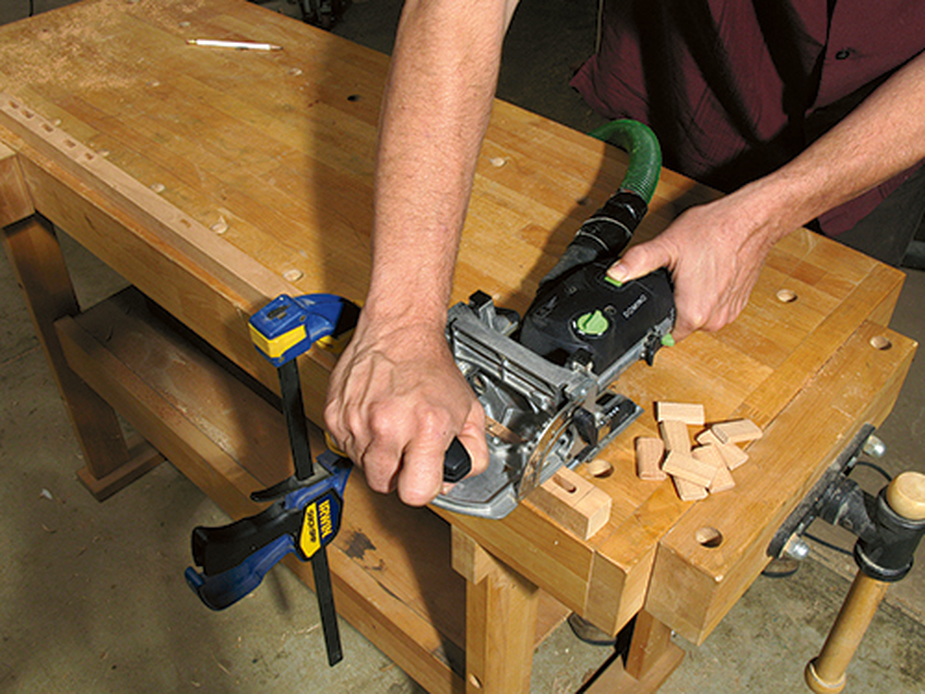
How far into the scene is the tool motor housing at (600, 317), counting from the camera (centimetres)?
86.0
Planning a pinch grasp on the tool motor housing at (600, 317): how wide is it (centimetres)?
7.7
